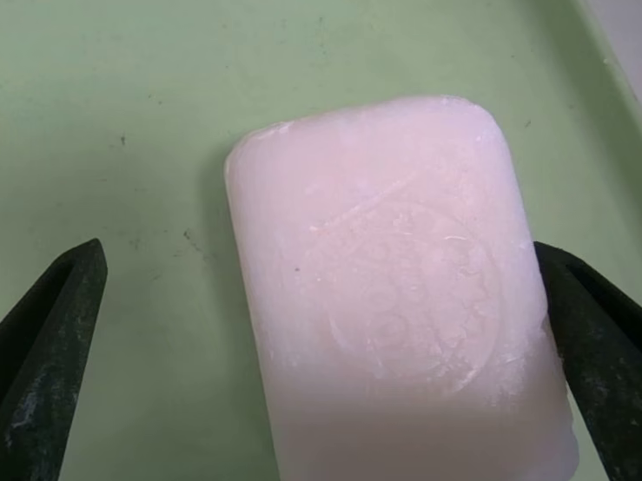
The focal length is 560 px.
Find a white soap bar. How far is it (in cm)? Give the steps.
Position in the image: (414, 384)
Opposite edges: (256, 340), (542, 286)
Apparent span = √((542 − 256)² + (340 − 286)²) = 291 px
Physical span ≈ 5.8 cm
Distance = focal length × physical span / apparent span = 560 × 5.8 / 291 = 11.2 cm
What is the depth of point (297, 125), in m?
0.118
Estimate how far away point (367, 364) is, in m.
0.111
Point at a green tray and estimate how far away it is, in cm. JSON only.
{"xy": [67, 82], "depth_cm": 15.2}
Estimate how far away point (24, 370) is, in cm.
8.3
